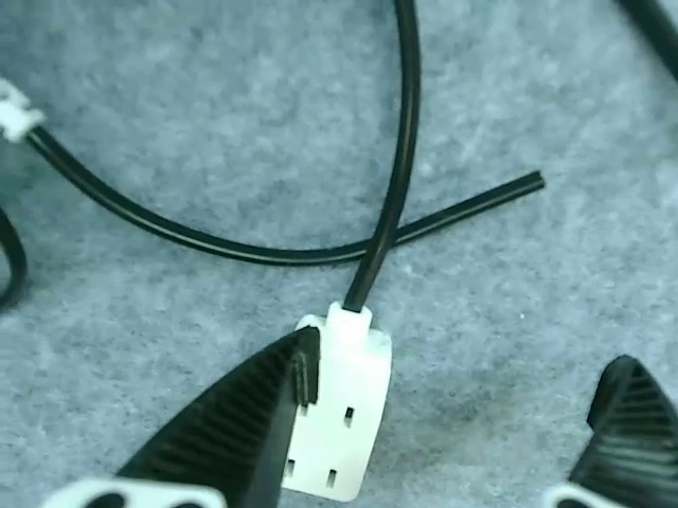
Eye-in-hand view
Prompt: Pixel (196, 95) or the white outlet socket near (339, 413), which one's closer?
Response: Pixel (196, 95) is closest.

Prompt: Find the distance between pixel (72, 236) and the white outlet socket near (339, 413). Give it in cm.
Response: ~8.5cm

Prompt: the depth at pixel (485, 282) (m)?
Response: Roughly 0.130m.

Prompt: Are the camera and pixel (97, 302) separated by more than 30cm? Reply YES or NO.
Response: NO

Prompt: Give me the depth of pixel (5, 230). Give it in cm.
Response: 12.2cm.

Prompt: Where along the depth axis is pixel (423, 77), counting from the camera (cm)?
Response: The depth is 10.8cm.

